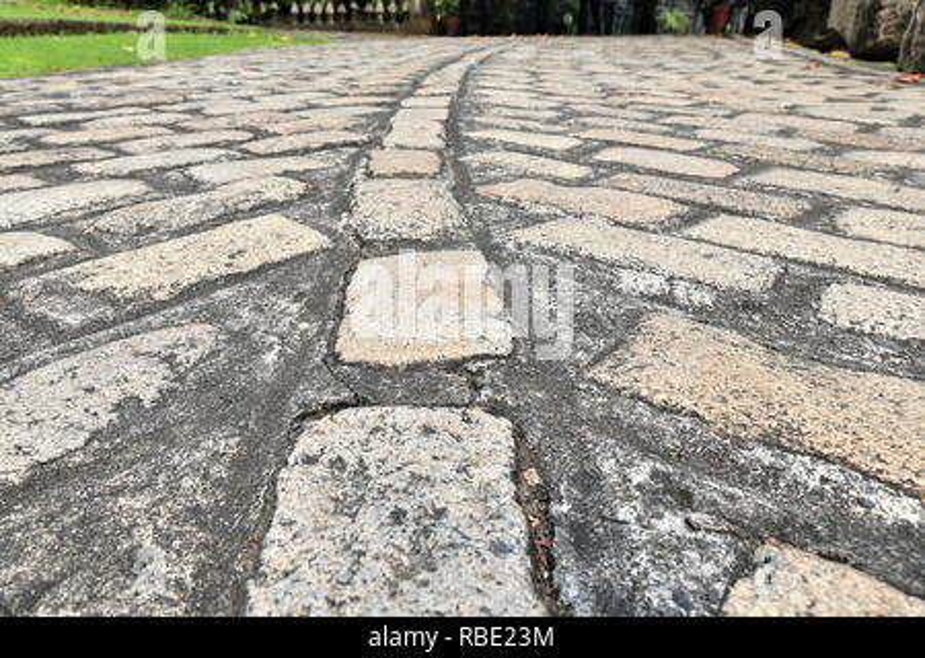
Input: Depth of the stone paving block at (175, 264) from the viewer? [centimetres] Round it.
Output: 49 centimetres
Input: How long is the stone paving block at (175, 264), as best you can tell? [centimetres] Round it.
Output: 18 centimetres
